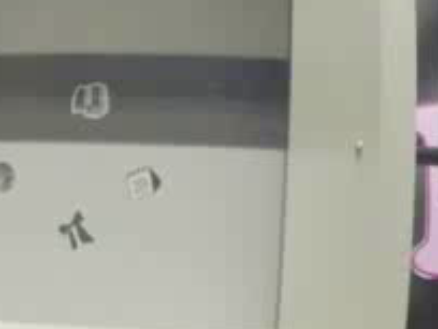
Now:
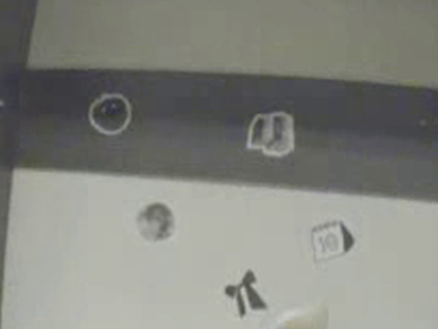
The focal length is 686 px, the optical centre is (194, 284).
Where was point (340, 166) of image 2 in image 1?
[147, 123]
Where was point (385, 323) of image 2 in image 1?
[187, 243]
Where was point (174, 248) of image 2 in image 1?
[15, 197]
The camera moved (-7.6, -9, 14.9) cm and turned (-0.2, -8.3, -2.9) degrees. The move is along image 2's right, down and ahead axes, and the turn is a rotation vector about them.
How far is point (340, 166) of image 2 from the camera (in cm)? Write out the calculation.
Same point in image 1: (147, 123)
Lens distortion: too large to triangulate
Depth by eye ≈ 69.0 cm
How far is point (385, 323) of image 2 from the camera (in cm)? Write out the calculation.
Same point in image 1: (187, 243)
Lens distortion: too large to triangulate
Depth by eye ≈ 69.8 cm
